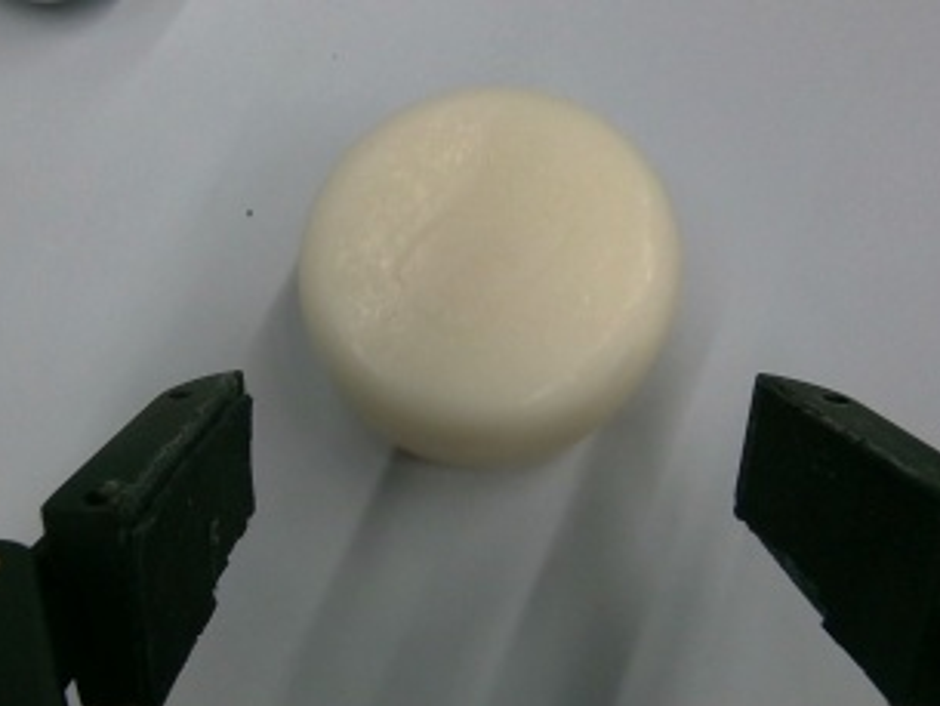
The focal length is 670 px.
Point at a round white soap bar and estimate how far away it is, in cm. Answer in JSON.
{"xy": [488, 275], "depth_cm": 10.9}
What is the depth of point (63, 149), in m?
0.164
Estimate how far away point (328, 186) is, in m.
0.118
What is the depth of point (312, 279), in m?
0.113
